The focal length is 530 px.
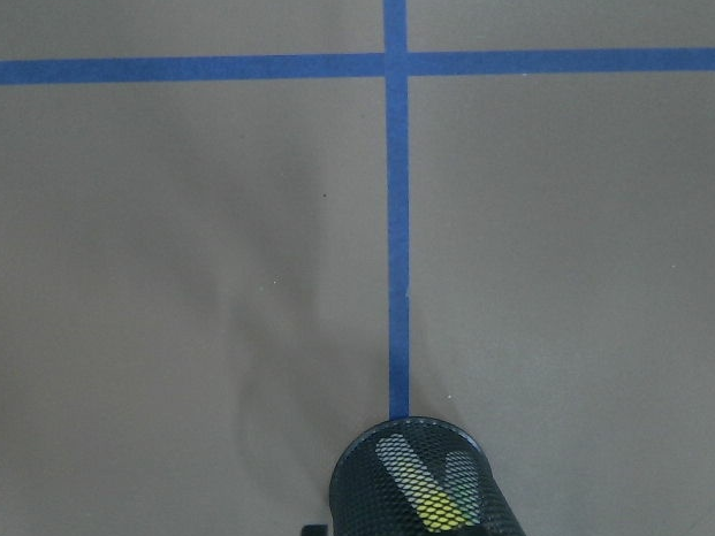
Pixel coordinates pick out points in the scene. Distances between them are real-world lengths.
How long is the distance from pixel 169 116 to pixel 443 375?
0.575 ft

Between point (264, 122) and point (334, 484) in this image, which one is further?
point (334, 484)

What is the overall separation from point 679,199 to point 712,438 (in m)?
0.126

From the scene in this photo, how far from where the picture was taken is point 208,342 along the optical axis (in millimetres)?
254

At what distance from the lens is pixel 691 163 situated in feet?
0.821

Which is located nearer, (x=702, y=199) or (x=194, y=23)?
(x=194, y=23)

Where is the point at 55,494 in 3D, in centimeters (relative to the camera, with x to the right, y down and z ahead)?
(-14.9, 11.2, 26.2)

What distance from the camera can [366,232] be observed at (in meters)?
0.249

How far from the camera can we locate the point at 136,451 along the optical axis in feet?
0.855

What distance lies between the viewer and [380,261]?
0.251 m

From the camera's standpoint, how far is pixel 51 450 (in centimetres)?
25.9

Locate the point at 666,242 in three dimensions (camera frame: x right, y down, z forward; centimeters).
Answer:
(14.8, -1.2, 25.6)

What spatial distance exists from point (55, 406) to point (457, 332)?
7.72 inches

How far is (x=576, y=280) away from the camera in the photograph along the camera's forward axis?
0.843ft

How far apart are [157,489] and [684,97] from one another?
31.3 centimetres

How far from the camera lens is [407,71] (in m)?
0.238

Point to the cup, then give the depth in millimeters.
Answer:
(420, 488), 214 millimeters

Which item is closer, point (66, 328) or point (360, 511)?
point (360, 511)
